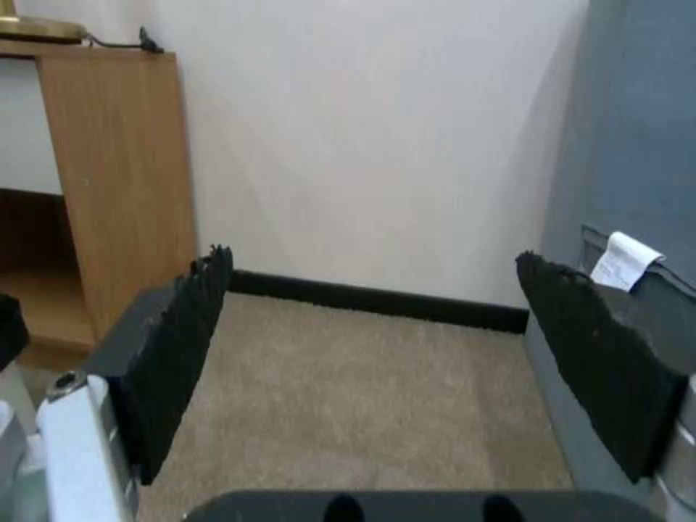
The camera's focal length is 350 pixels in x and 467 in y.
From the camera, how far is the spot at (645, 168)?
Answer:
54.0 cm
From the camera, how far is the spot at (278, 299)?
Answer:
91.0 cm
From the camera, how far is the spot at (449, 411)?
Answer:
64.8 cm
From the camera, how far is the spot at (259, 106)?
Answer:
79.4 cm
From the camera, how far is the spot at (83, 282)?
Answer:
58.6 cm
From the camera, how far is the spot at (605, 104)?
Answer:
54.7 cm
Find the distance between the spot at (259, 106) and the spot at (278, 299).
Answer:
35.6 cm
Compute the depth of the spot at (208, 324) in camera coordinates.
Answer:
10.4 cm
